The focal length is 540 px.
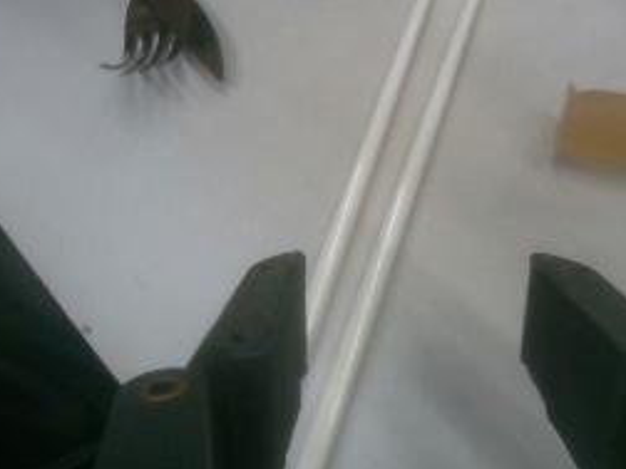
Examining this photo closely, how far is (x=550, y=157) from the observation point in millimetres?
157

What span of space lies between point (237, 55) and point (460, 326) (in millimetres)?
125

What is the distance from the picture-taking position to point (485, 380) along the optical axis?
0.135 m

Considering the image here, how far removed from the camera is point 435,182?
0.162 meters

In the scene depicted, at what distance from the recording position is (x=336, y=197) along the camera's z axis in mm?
167

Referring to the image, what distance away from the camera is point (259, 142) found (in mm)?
181

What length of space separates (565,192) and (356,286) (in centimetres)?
6.7

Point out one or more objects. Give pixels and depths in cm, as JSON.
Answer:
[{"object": "chopsticks", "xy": [388, 229], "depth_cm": 15.8}]

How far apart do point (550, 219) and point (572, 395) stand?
0.268 ft

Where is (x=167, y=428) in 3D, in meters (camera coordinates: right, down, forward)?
(-0.016, 0.021, 0.060)

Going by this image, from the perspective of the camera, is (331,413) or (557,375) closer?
(557,375)

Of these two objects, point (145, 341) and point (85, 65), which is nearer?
point (145, 341)

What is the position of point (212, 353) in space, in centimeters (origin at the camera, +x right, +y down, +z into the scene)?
(-1.3, 1.6, 7.2)

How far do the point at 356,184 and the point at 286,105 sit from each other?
0.133 feet

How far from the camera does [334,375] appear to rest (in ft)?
0.471

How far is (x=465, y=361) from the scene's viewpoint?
0.452ft

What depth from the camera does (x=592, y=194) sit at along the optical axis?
0.149 m

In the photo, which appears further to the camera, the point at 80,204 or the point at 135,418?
the point at 80,204
